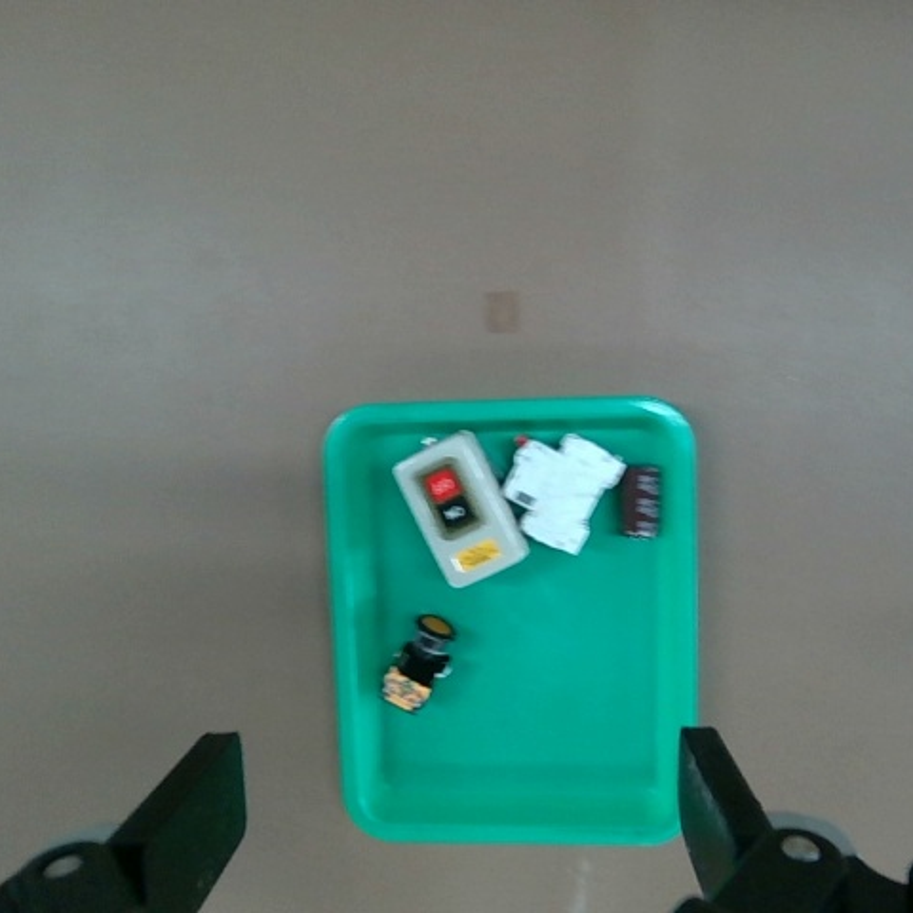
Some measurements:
[request] How far ahead of your fingertips is the green tray at column 546, row 742, counting only the way the gripper faces (cm)? Round it.
[reply] 39 cm
[request] left or right for the green tray at column 546, row 742
[reply] right
